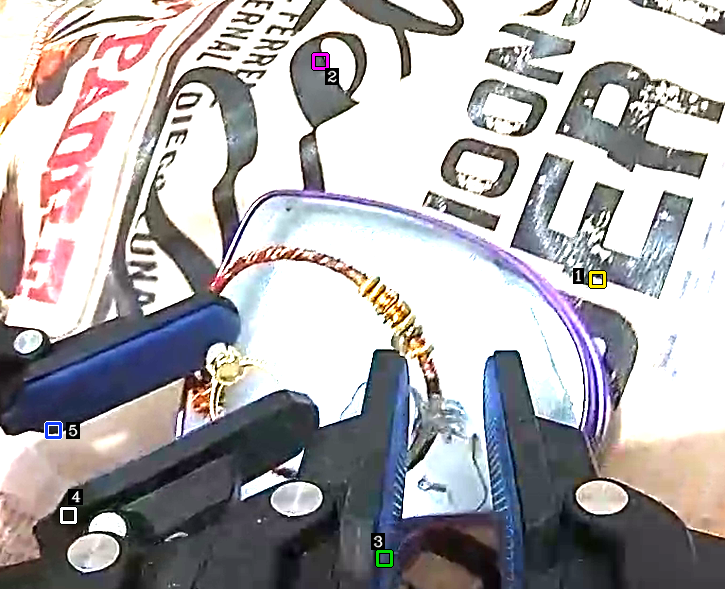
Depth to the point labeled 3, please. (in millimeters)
Around 77 mm
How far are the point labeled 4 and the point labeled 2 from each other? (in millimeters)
Around 173 mm
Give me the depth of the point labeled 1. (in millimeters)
Around 153 mm
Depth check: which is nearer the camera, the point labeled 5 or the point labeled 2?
The point labeled 5
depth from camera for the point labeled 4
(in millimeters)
Around 105 mm
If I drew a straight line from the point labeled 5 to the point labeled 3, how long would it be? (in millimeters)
Around 91 mm
